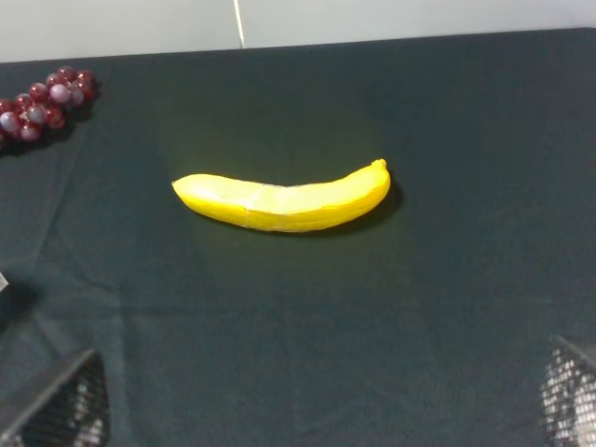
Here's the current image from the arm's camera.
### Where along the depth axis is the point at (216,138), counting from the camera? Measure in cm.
approx. 56.0 cm

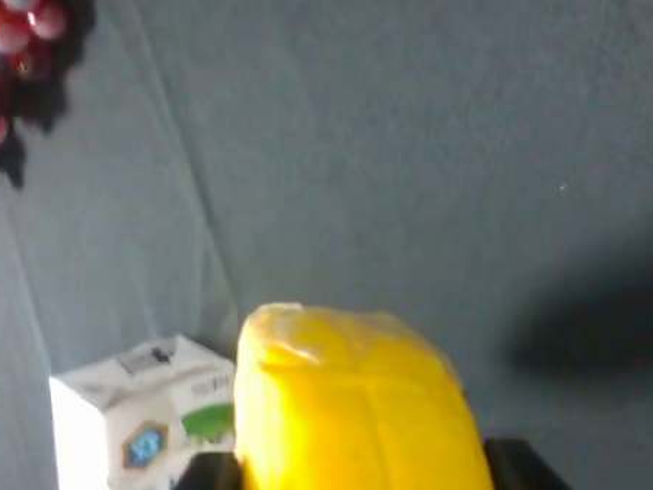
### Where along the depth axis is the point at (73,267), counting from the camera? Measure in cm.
approx. 46.2 cm

